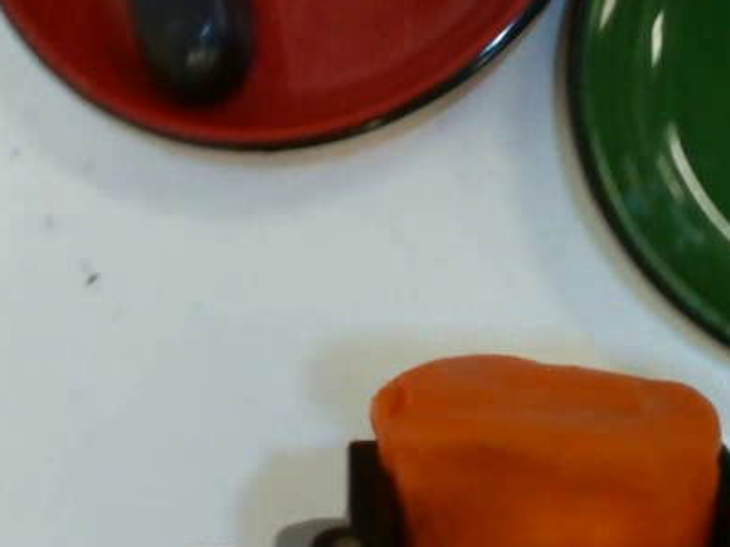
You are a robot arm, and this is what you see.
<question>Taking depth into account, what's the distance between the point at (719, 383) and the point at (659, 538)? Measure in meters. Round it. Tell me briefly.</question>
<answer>I get 0.24m.</answer>
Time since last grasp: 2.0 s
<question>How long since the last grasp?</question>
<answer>It has been 2.0 s since the last grasp.</answer>
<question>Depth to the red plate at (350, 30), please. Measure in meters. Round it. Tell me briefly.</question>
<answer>The camera is 0.42m from the red plate at (350, 30).</answer>
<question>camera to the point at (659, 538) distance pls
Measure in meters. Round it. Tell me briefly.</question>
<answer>Maybe 0.16m.</answer>
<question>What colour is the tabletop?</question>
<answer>The tabletop is white.</answer>
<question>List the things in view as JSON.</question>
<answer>["red plate with dark rim", "dark rounded object", "green plate with dark rim", "orange object", "white surface", "black gripper parts"]</answer>
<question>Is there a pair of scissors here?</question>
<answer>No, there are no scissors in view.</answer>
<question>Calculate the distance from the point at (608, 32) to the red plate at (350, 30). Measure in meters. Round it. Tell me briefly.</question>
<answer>Just about 0.10m.</answer>
